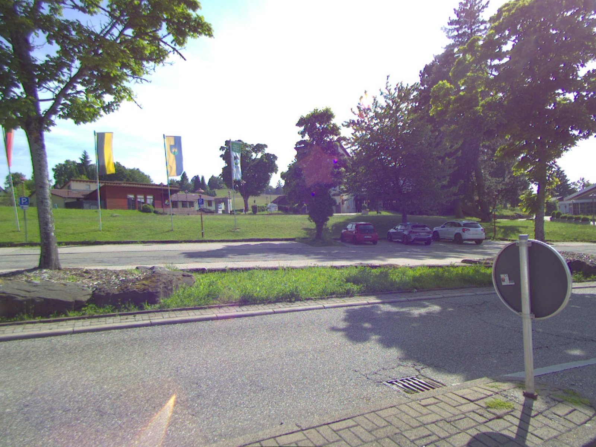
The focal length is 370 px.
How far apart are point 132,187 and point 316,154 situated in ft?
175

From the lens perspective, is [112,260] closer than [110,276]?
No

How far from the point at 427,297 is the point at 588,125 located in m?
8.14

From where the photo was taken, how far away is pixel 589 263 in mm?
11212

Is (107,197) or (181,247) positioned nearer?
(181,247)

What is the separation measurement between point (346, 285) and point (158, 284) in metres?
3.72

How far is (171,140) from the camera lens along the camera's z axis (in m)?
27.8

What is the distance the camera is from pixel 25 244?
21.3 m

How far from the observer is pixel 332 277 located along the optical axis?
28.1 ft

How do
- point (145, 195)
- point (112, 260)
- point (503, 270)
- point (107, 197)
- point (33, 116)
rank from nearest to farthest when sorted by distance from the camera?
point (503, 270)
point (33, 116)
point (112, 260)
point (107, 197)
point (145, 195)

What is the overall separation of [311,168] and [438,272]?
1763cm

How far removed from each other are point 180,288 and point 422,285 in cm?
543

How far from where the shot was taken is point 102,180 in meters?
75.6

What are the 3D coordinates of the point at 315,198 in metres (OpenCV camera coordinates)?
(1.22, -1.72, 26.12)

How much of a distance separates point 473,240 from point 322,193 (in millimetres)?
11426

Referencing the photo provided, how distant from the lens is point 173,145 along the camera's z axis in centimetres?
2791

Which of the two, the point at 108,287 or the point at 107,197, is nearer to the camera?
the point at 108,287

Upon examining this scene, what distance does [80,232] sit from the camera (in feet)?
82.1

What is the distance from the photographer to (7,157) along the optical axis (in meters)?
23.1

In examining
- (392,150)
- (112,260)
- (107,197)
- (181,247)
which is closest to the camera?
(112,260)

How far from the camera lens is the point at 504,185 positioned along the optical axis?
121 feet

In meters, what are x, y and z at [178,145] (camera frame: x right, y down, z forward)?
(-9.20, -5.80, 28.11)

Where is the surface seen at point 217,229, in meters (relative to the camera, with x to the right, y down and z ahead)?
(-6.42, 0.47, 29.11)
